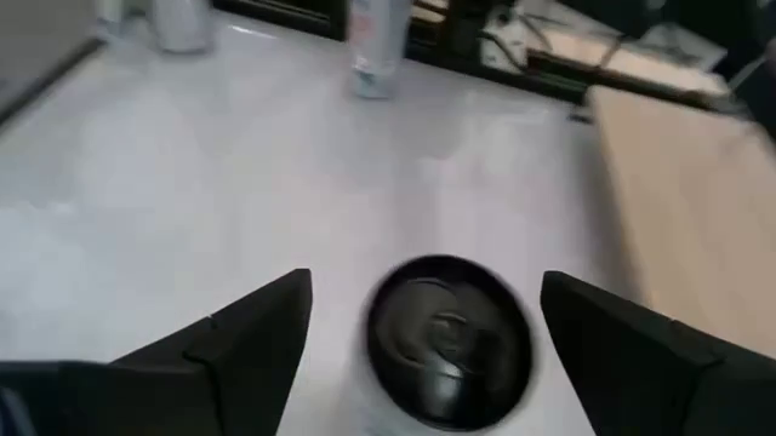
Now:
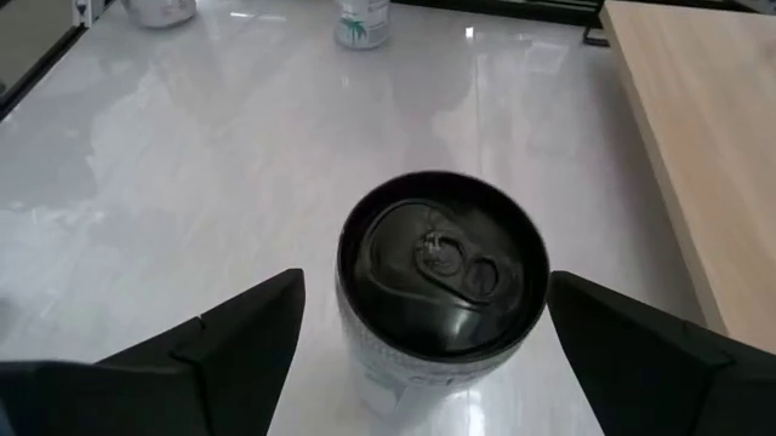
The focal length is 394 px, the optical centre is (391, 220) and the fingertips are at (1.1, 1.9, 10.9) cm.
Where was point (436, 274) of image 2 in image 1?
[444, 349]
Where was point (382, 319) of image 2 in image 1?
[399, 387]
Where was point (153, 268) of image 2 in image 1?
[140, 279]
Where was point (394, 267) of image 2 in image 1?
[409, 339]
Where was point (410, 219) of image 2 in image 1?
[424, 297]
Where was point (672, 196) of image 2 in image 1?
[636, 258]
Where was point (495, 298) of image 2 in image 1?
[493, 371]
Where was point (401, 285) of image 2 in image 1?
[415, 356]
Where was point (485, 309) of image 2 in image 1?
[485, 381]
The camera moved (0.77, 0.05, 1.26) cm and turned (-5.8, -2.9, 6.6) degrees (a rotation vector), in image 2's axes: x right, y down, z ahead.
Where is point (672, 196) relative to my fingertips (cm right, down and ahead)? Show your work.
In image 1: (636, 258)
Lens distortion: small
Without the rotation = (636, 258) rotated by (5.8, 2.9, -6.6) degrees = (665, 188)
Shift in y = 188 − 196 = -8 px, too small to triangulate
Depth by eye ≈ 26.4 cm
Right of the camera ≈ 19.0 cm
Down from the camera ≈ -1.6 cm
Offset = (right, down, depth) − fingertips = (19.0, -1.6, 26.4) − (1.1, 1.9, 10.9) = (17.9, -3.5, 15.5) cm
If I closed now, would that point be between the fingertips? no
